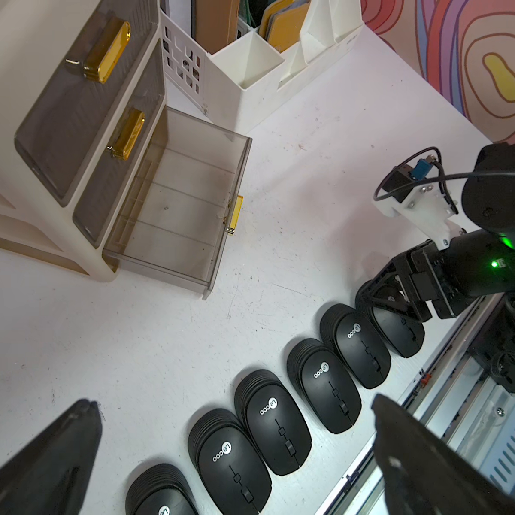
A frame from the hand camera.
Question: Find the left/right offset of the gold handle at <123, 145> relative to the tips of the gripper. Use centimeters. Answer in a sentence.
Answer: I need to move sideways to line up with the gold handle at <123, 145>, and the move is 9.1 centimeters left.

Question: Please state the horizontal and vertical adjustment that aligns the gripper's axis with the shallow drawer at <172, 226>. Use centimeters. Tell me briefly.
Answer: Go 7.6 centimeters left and 5.0 centimeters down.

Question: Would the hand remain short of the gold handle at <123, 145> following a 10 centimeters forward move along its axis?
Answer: Yes

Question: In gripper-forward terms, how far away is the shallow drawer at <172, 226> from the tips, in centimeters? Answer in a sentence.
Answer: Counting only the direction the gripper points, the shallow drawer at <172, 226> is ahead of the jaw tips by 28.3 centimeters.

